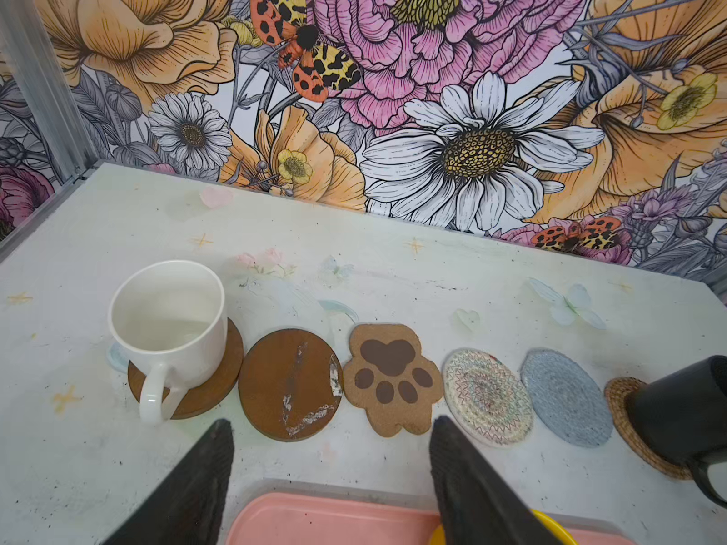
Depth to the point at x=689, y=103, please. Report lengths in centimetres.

Looks like 44.4 cm.

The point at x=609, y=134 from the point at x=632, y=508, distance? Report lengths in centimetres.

Somewhere around 43.3 cm.

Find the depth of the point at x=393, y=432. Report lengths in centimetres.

It's roughly 32.2 cm from the lens.

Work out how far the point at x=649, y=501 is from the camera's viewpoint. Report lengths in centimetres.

It's about 35.7 cm away.

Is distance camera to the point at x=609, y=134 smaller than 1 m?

yes

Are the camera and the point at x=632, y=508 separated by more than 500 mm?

no

